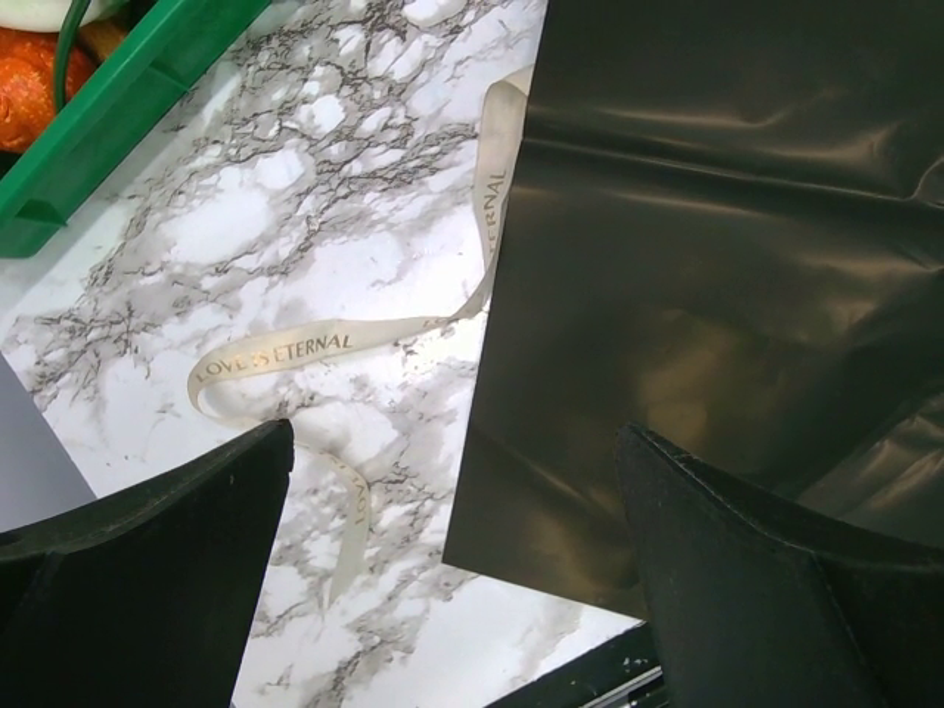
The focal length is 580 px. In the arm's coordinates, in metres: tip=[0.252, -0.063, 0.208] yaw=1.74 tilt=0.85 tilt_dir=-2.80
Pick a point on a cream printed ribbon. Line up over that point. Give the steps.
Cream printed ribbon: pixel (292, 347)
Where the gripper would land: (527, 378)
Error right in the image ≈ -0.148 m
Error up in the image ≈ 0.018 m
Image right, in the arm's axes = (cos(yaw), sin(yaw)) = (cos(1.74), sin(1.74)) = (-0.168, 0.986)
Image up, in the arm's axes = (-sin(yaw), cos(yaw)) = (-0.986, -0.168)
Move = error right * image right + error up * image up = -0.148 * (-0.168, 0.986) + 0.018 * (-0.986, -0.168) = (0.007, -0.149) m
Goal = tip + move = (0.252, -0.063) + (0.007, -0.149) = (0.259, -0.212) m
Distance to move = sqrt(0.007^2 + (-0.149)^2) = 0.149 m
Lined up already (within 0.02 m)? 0.149 >= 0.02, so no
